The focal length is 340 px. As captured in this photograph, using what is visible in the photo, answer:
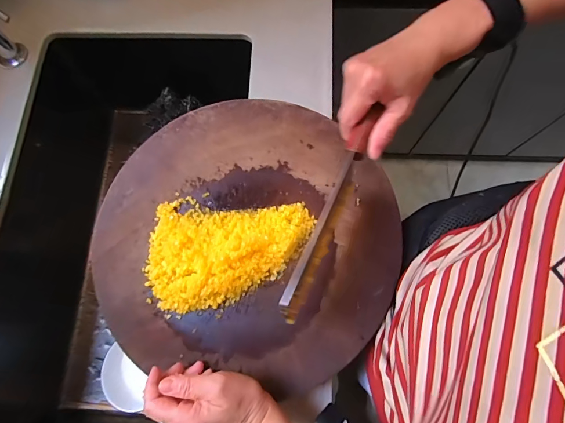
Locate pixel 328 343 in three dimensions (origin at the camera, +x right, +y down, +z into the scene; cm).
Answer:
(5.1, 14.6, 37.5)

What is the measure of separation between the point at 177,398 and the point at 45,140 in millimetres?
675

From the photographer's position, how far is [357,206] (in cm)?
41.7

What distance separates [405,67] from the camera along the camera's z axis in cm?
30.0

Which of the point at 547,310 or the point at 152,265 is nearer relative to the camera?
the point at 547,310

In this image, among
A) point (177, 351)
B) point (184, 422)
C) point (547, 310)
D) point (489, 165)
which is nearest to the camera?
point (547, 310)

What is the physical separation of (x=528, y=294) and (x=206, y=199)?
0.337 m

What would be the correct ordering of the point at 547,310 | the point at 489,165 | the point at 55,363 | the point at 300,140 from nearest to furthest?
the point at 547,310
the point at 300,140
the point at 55,363
the point at 489,165

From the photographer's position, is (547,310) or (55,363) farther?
(55,363)

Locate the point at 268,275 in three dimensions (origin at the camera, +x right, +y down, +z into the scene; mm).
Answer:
(-17, 75, 395)

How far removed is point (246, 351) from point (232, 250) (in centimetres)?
11.4

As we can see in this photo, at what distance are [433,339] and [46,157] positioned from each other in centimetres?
82.2

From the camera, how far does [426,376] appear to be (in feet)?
0.896

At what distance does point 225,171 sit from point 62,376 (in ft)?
1.676

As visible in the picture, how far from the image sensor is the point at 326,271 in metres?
0.395

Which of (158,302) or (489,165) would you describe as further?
(489,165)

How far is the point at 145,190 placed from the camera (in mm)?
437

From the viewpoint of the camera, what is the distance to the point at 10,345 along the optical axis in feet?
2.015

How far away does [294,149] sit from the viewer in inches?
17.33

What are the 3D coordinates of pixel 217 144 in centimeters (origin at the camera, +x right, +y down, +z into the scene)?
(-8.5, -8.9, 44.9)

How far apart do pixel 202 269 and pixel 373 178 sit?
23.4 cm

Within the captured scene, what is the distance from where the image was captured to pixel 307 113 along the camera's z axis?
0.456 m

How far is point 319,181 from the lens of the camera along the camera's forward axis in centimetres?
42.7
